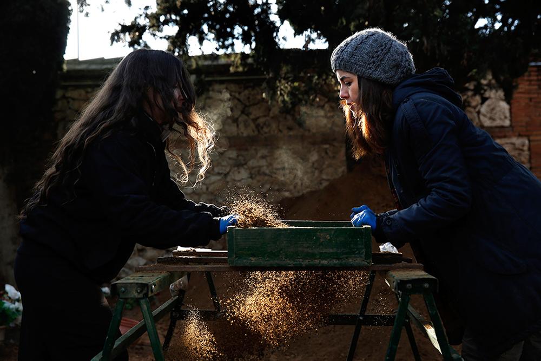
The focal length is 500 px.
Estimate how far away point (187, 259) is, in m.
2.525
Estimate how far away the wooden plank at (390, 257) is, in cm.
253.9
